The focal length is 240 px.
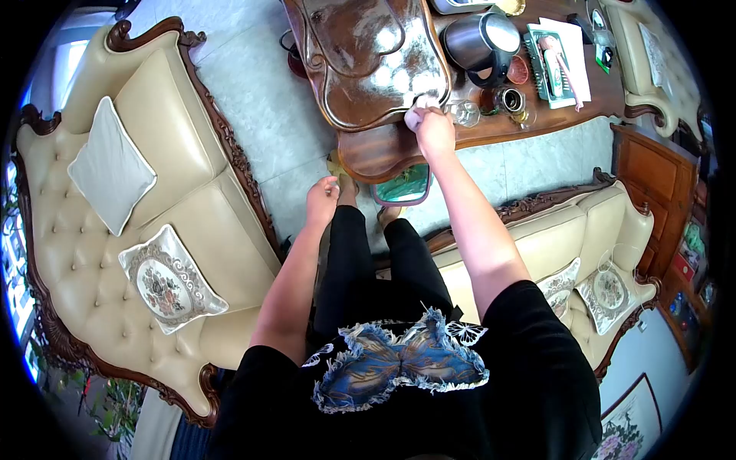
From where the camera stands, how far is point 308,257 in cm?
41.7

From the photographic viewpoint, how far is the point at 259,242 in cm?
80.6

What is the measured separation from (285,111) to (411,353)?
106.6 centimetres

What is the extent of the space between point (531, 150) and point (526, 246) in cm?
63.6

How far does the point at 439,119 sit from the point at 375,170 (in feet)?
0.826

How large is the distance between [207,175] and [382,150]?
581mm

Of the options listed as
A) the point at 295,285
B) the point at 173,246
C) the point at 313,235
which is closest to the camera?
the point at 295,285

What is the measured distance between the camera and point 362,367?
0.216 meters

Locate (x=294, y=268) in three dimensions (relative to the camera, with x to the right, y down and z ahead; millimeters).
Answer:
(-123, 70, 399)

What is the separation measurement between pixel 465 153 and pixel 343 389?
3.977 feet

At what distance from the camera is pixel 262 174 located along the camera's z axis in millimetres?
1105

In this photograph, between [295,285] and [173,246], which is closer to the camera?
[295,285]

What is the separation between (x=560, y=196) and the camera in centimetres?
101.4

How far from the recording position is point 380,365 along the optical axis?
216mm

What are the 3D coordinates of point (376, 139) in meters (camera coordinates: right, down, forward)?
(0.032, -0.228, 0.577)

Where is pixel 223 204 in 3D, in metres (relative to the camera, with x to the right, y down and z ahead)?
(-0.477, -0.081, 0.694)

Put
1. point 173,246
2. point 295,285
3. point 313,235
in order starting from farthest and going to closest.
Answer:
point 173,246, point 313,235, point 295,285

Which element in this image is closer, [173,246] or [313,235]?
[313,235]

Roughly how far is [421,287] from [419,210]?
0.715 meters

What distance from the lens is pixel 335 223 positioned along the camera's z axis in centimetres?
86.2

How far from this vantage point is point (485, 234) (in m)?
0.324

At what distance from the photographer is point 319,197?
1.606ft
